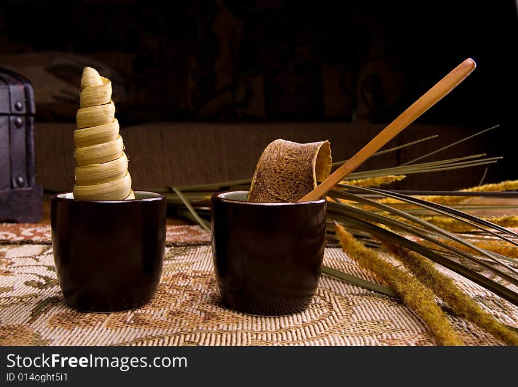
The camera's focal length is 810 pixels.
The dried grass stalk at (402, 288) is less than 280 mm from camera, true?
No.
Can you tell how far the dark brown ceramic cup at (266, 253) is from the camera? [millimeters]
476
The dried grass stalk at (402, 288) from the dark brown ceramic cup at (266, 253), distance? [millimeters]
86
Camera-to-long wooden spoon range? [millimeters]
459
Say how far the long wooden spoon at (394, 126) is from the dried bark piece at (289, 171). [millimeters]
80
